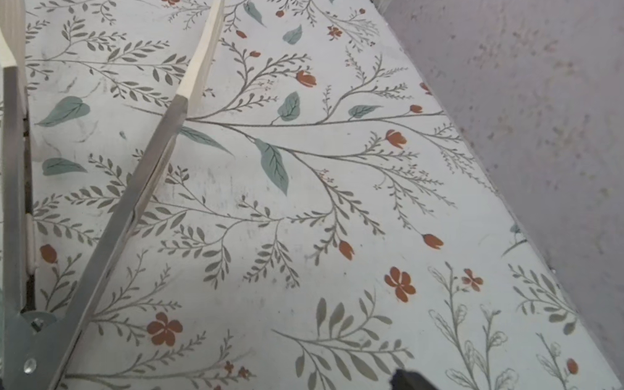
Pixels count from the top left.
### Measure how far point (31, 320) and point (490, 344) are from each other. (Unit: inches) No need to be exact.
The distance is about 9 in.

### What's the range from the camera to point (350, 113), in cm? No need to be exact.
Depth: 31 cm.

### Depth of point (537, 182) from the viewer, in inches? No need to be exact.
Roughly 15 in from the viewpoint.

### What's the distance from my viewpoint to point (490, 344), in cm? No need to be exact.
Close to 25 cm.

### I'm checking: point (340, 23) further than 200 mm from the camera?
yes

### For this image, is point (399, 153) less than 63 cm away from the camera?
yes

